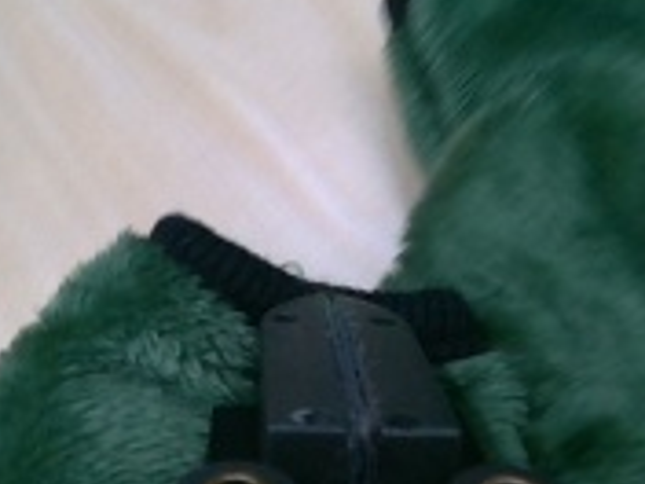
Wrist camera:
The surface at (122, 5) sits 22 centimetres from the camera.
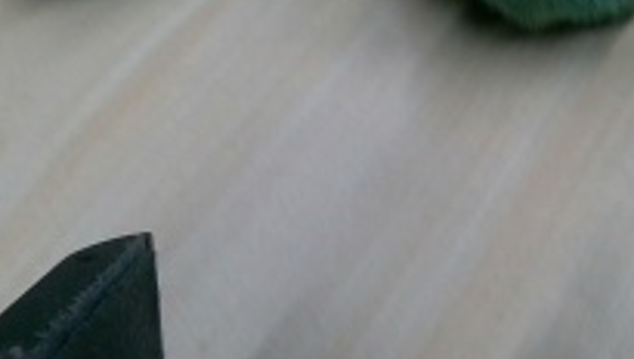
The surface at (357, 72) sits 16 centimetres from the camera.
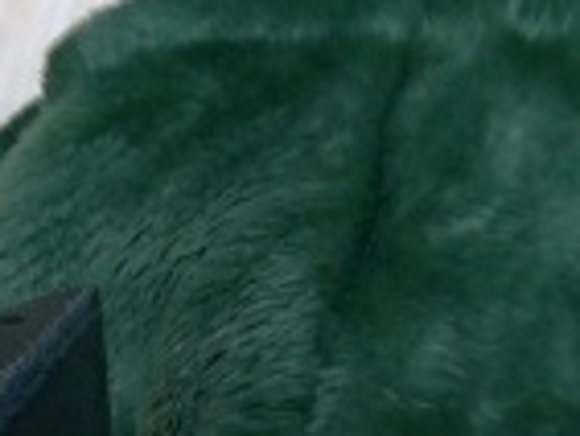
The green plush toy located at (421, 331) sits 12 centimetres from the camera.
